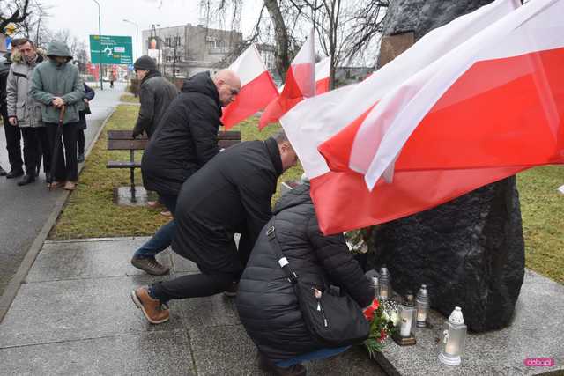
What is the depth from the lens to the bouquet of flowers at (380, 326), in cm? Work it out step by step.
Opposite edges: (377, 299), (373, 354)
Real size parallel to the image plane ≈ 35.8 cm
Size in pixels = √((377 − 373)² + (354 − 299)²) = 55 px
Focal length ≈ 520 px
Distance from the camera = focal length × real size ÷ size in pixels = 520 × 35.8 ÷ 55 = 338.5 cm
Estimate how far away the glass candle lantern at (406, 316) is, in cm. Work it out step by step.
Opposite edges: (408, 294), (406, 338)
Real size parallel to the image plane ≈ 28.3 cm
Size in pixels = √((408 − 406)² + (338 − 294)²) = 44 px
Distance from the camera = focal length × real size ÷ size in pixels = 520 × 28.3 ÷ 44 = 334.5 cm
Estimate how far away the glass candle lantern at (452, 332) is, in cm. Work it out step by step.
Opposite edges: (459, 307), (448, 365)
Real size parallel to the image plane ≈ 36.3 cm
Size in pixels = √((459 − 448)² + (365 − 307)²) = 59 px
Distance from the camera = focal length × real size ÷ size in pixels = 520 × 36.3 ÷ 59 = 319.9 cm
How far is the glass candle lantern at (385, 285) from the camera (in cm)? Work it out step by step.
Opposite edges: (384, 266), (385, 299)
Real size parallel to the image plane ≈ 24.6 cm
Size in pixels = √((385 − 384)² + (299 − 266)²) = 33 px
Distance from the camera = focal length × real size ÷ size in pixels = 520 × 24.6 ÷ 33 = 387.6 cm
